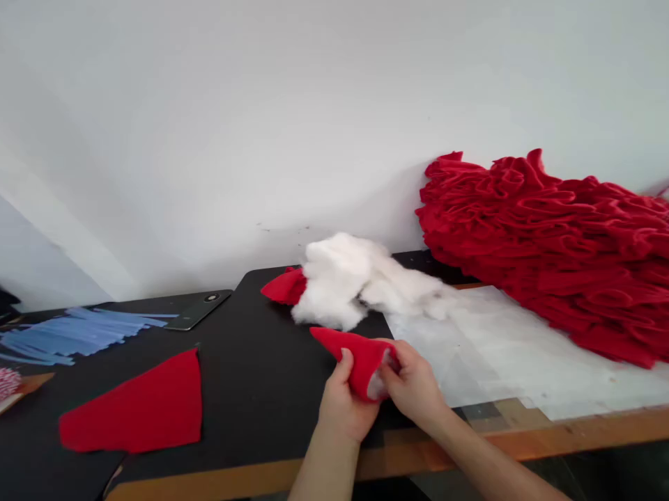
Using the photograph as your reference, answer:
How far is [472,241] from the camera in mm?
457

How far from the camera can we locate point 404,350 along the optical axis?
0.283m

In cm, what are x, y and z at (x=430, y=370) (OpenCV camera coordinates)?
(11.6, 19.3, 26.1)

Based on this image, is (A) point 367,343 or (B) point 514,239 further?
(B) point 514,239

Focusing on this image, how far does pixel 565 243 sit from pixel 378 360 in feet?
1.147

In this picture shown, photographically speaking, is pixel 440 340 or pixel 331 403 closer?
pixel 331 403

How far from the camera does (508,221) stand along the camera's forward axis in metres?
0.369

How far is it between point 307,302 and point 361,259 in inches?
6.43

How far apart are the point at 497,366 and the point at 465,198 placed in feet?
1.317

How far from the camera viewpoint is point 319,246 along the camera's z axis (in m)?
0.452

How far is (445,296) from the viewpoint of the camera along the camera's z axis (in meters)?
0.461

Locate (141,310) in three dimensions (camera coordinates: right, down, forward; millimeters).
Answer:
(-528, 218, 613)

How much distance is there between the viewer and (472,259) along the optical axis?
19.91 inches

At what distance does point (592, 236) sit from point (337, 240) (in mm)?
403

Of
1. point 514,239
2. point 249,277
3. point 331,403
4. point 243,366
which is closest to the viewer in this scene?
point 331,403

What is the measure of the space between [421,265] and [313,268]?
0.375 metres

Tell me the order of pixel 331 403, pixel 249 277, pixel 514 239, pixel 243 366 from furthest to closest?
pixel 249 277 → pixel 243 366 → pixel 514 239 → pixel 331 403

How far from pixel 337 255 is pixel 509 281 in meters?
0.356

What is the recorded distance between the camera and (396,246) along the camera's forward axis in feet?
2.373

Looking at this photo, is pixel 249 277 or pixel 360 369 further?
pixel 249 277

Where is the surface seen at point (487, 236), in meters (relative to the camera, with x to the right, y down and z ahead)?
(0.291, -0.035, 0.411)

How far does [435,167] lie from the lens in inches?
22.22

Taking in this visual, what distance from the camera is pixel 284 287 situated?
540 millimetres
